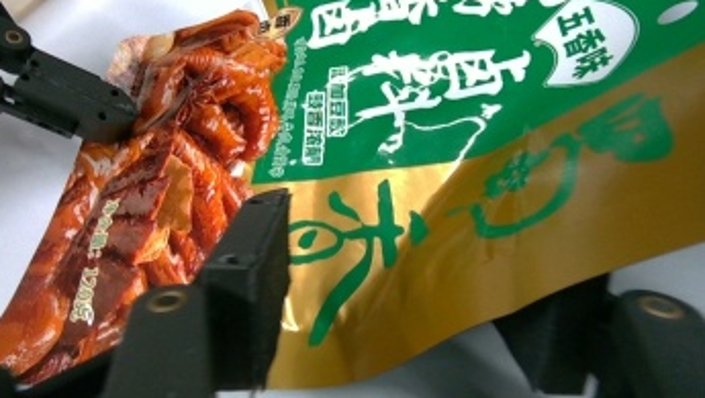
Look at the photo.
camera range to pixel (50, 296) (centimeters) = 15.2
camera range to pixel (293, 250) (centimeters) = 13.2
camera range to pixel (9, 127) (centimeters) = 22.0
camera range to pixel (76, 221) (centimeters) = 16.7
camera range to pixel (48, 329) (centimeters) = 14.5
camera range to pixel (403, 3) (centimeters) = 17.3
